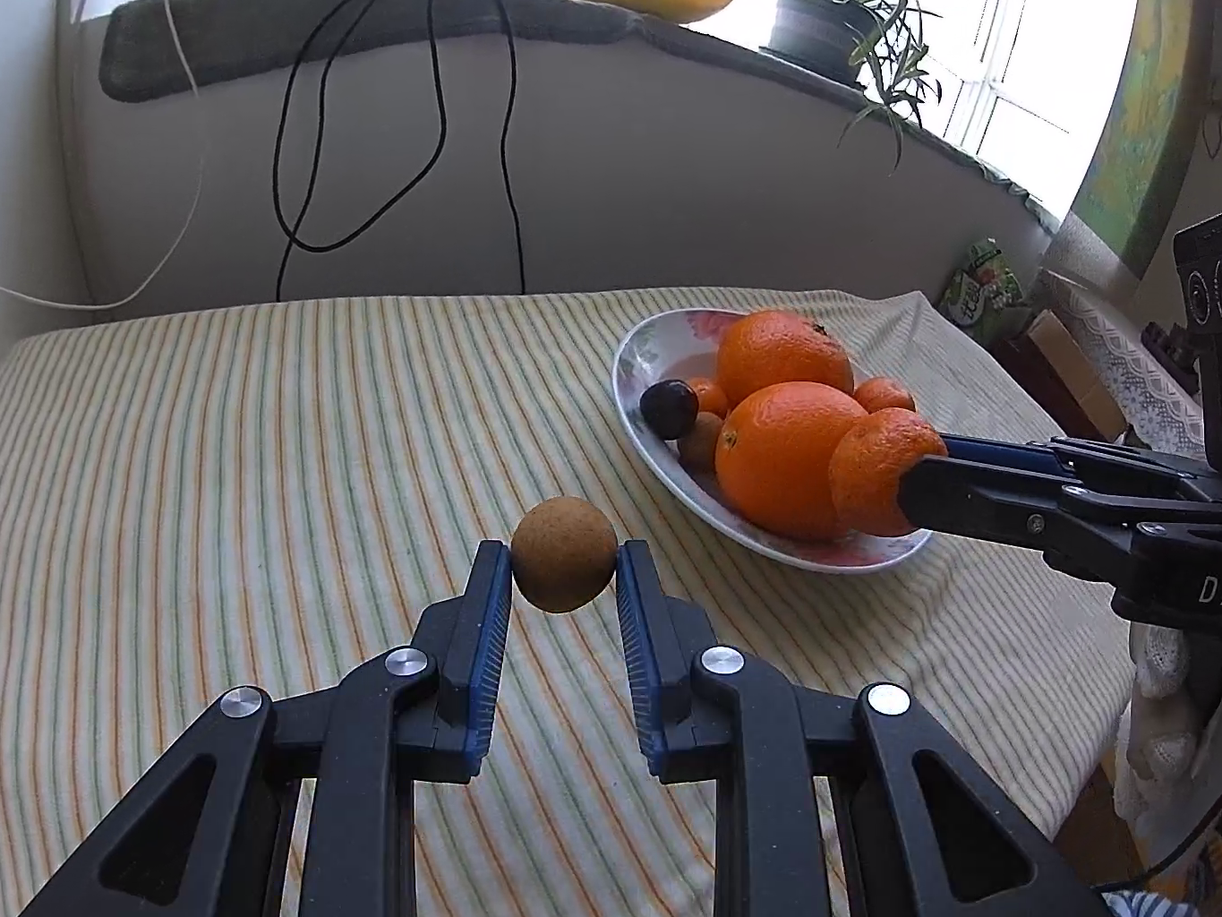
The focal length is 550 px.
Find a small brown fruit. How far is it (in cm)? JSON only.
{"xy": [562, 546], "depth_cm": 11.5}
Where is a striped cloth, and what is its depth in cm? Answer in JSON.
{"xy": [179, 509], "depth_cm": 17.5}
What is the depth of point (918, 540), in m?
0.196
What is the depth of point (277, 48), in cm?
28.8
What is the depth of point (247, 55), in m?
0.281
